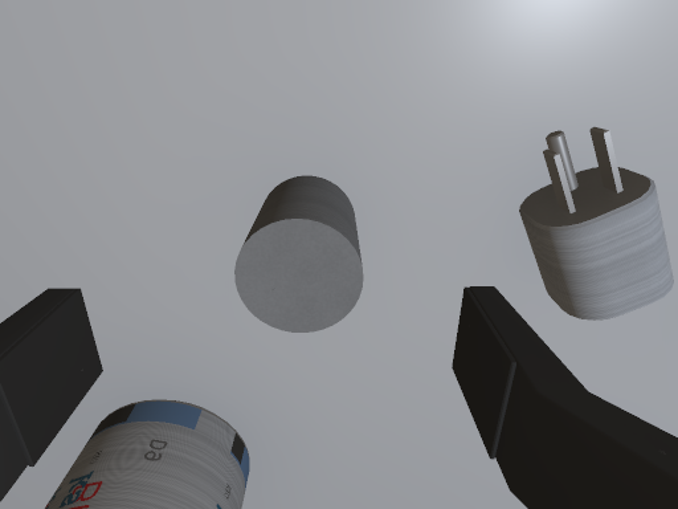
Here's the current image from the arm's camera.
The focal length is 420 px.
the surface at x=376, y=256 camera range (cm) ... 14
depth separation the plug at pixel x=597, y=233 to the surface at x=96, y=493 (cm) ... 2
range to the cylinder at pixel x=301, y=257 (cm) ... 10
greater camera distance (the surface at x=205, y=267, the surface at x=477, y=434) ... surface at x=477, y=434
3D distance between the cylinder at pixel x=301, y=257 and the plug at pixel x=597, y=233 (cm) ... 8
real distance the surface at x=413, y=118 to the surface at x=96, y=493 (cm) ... 15
